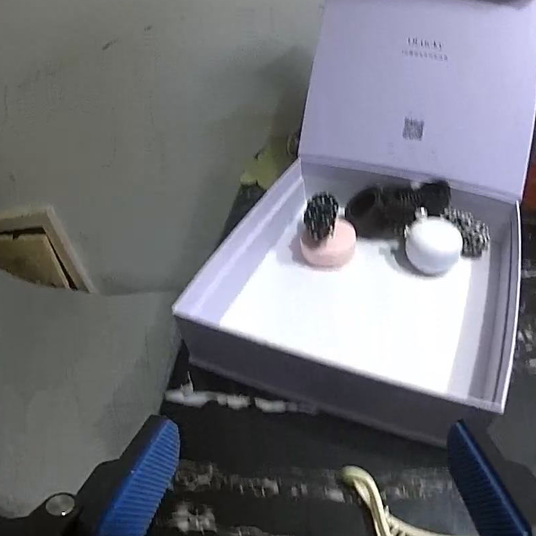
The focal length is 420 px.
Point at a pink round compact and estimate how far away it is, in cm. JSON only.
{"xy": [333, 251], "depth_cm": 36.3}
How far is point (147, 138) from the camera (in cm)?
58.0
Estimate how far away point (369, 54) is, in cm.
35.6
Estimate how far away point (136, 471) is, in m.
0.085
